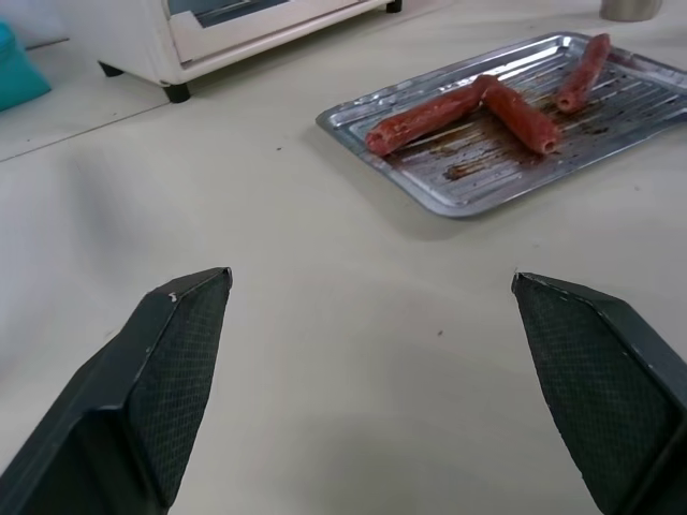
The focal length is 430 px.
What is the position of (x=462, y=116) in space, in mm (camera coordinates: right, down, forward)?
(73, -87, 253)

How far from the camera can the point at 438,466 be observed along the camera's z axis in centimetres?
10.8

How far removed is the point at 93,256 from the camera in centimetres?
19.4

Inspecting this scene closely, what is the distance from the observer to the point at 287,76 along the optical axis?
34.7cm

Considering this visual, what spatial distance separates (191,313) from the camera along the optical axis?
78 millimetres

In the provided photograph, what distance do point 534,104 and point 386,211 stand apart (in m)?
0.14

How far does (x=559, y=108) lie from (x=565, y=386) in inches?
9.01

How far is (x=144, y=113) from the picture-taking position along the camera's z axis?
1.033 feet

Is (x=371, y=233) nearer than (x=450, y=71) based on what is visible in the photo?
Yes

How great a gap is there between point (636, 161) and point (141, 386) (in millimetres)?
241

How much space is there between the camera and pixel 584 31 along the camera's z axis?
0.37m

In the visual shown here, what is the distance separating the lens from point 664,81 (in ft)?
0.89

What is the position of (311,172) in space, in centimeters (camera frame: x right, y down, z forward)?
(-1.6, -4.7, 22.8)

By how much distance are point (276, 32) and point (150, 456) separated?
34.3 cm

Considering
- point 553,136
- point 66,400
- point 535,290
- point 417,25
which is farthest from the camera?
point 417,25

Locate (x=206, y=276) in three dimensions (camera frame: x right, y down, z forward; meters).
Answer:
(-0.029, 0.004, 0.091)

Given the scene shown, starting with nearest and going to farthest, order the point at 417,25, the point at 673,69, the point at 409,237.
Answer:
the point at 409,237, the point at 673,69, the point at 417,25

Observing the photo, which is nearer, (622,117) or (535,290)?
(535,290)

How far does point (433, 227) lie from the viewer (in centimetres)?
18.5

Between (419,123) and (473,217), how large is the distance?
0.238 ft

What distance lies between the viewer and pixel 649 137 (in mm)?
221

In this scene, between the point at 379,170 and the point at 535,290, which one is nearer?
the point at 535,290

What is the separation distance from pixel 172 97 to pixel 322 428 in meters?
0.29
